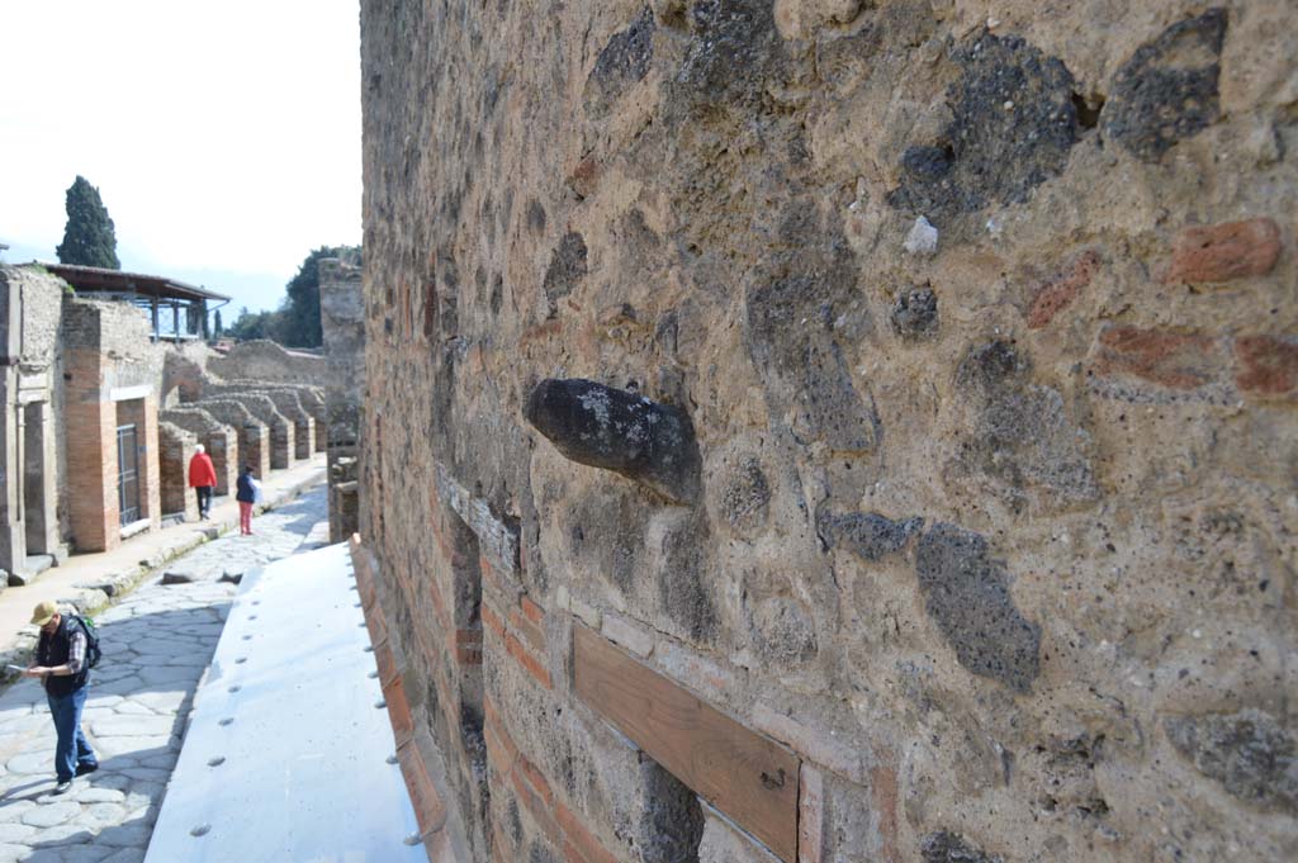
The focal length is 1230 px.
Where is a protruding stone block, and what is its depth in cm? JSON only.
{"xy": [619, 434], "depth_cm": 149.3}
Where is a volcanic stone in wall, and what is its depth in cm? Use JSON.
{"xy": [993, 131], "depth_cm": 117.8}
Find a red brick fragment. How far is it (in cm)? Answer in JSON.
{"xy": [1225, 251], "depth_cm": 106.1}
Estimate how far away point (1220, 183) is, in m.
1.063
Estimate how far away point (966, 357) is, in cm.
119.8
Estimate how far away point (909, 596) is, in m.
1.248
